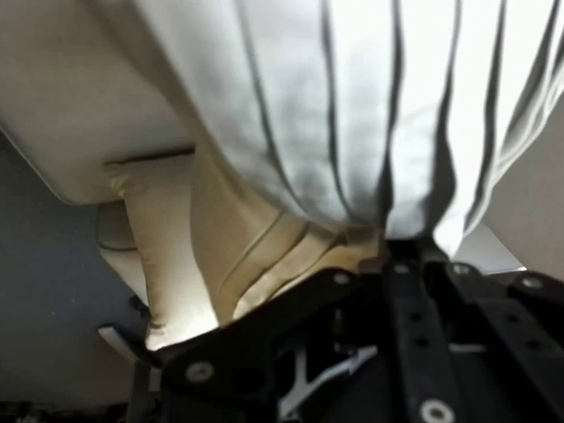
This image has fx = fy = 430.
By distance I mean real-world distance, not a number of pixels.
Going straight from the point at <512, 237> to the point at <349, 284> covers 20.3 inches.
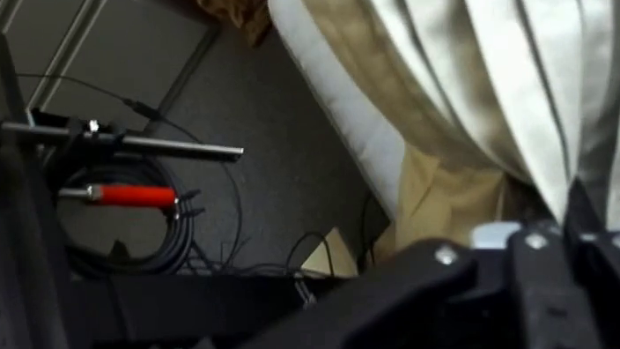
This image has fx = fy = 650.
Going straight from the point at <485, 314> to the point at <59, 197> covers 22.6 inches.
